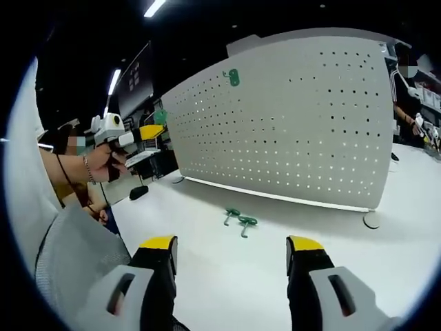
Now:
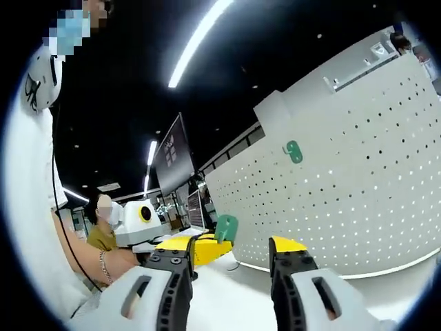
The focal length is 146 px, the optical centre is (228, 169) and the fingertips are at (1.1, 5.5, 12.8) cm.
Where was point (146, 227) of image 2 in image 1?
[117, 128]
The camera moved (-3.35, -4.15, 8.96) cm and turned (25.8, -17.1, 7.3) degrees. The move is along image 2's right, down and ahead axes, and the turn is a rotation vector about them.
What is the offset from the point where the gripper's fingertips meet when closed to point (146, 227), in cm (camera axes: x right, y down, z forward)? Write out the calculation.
Same point in image 1: (117, 128)
Lens distortion: too large to triangulate
Depth ≈ 17.9 cm
Right of the camera ≈ -12.2 cm
Down from the camera ≈ 8.5 cm
From the fingertips = (right, down, depth) - fingertips = (-12.2, 8.5, 17.9) - (1.1, 5.5, 12.8) = (-13.3, 3.0, 5.1) cm
Between the fingers? no
